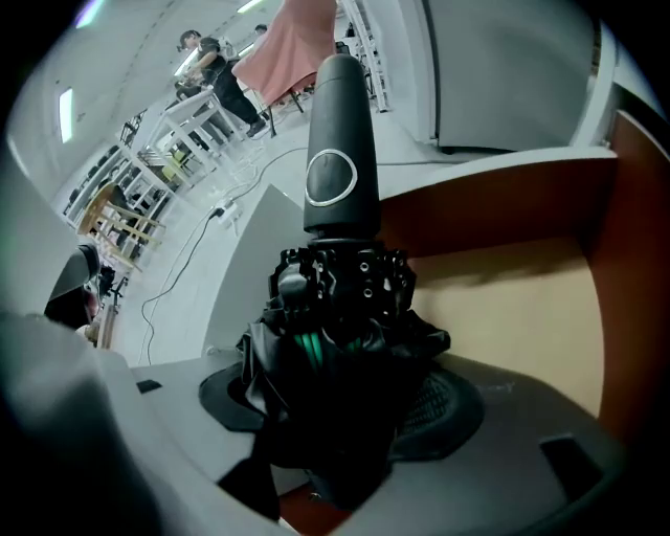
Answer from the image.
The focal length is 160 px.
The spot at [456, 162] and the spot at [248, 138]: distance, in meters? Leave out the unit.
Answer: 2.089
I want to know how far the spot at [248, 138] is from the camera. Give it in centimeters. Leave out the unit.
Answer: 138.9
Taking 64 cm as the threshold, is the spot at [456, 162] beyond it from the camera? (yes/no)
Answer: No.
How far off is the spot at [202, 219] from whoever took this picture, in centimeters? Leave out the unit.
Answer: 65.2
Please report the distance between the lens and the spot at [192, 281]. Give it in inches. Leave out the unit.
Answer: 17.4
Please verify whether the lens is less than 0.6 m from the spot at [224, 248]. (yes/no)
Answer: Yes.
